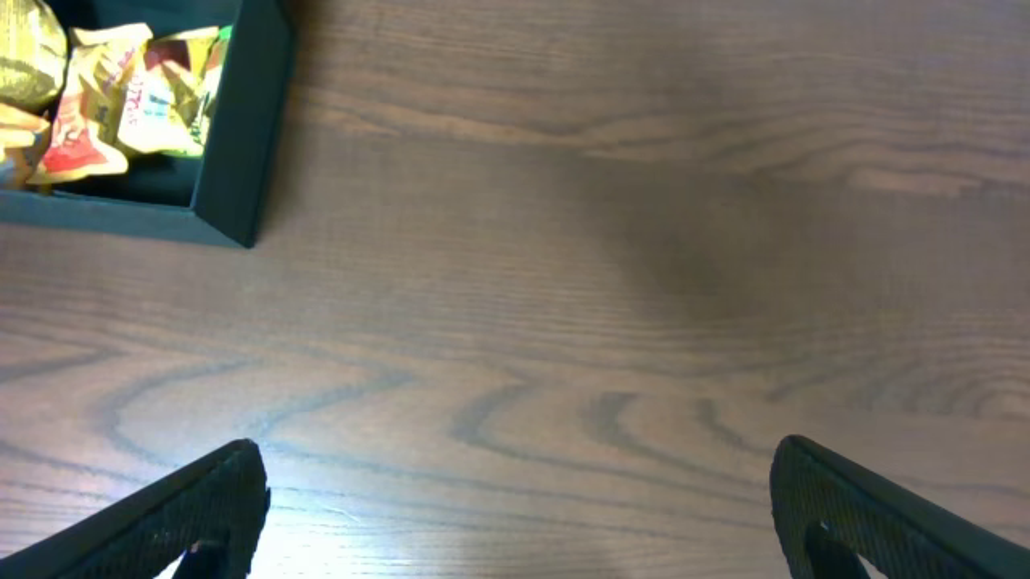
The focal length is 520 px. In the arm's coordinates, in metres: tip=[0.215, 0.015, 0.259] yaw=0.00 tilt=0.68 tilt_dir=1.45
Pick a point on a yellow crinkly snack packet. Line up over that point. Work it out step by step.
Yellow crinkly snack packet: pixel (84, 155)
Going straight down, the gripper lands at: (474, 434)
Error right in the image ≈ -0.256 m
Error up in the image ≈ 0.173 m
Image right, in the arm's axes = (cos(yaw), sin(yaw)) = (cos(0.00), sin(0.00)) = (1.000, 0.000)
Image up, in the arm's axes = (-sin(yaw), cos(yaw)) = (0.000, 1.000)
Move = error right · image right + error up · image up = -0.256 · (1.000, 0.000) + 0.173 · (0.000, 1.000) = (-0.256, 0.173) m
Target = tip + move = (0.215, 0.015) + (-0.256, 0.173) = (-0.041, 0.188) m
Distance to move = √((-0.256)² + 0.173²) = 0.309 m
Lined up before moving (within 0.02 m)? 0.309 ≥ 0.02, so no
